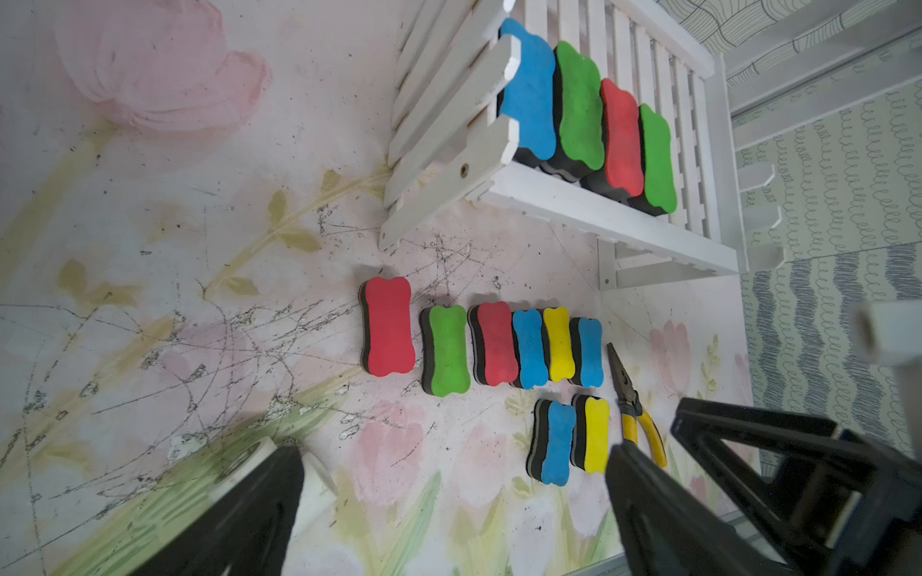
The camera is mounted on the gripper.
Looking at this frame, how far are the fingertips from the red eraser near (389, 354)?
16.0 cm

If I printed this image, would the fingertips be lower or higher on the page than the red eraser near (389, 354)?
lower

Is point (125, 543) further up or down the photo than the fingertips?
down

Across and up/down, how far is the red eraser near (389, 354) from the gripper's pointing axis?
left 5.0 cm, down 7.1 cm

